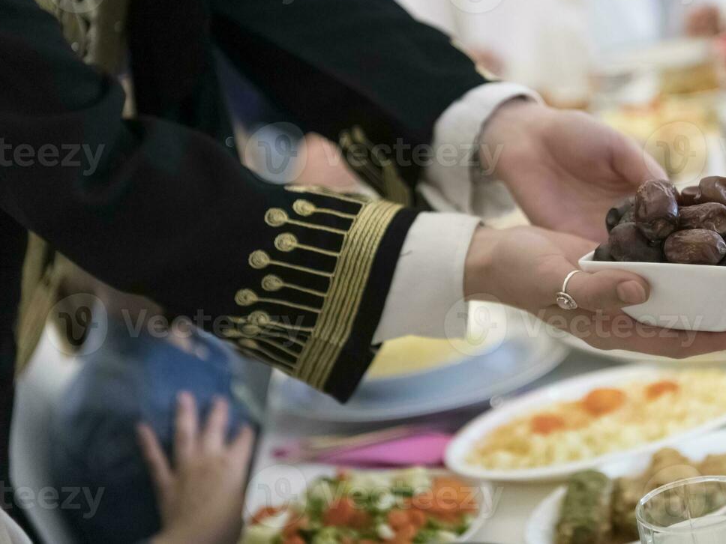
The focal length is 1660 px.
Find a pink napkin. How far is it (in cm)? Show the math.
Location: (393, 452)
Endpoints: (316, 461), (449, 443)
Apparent span = √((449 - 316)² + (461 - 443)²) = 134 px
Real span ≈ 11.3 cm
Distance = focal length × real span / apparent span = 1660 × 11.3 / 134 = 140.0 cm
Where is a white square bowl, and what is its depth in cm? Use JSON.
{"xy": [712, 285], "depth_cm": 106.8}
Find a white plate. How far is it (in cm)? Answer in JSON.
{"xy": [574, 390], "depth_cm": 146.8}
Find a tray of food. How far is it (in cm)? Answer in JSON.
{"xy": [602, 419], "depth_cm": 138.1}
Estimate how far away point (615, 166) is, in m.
1.288
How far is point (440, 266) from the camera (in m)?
1.206
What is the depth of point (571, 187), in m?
1.338
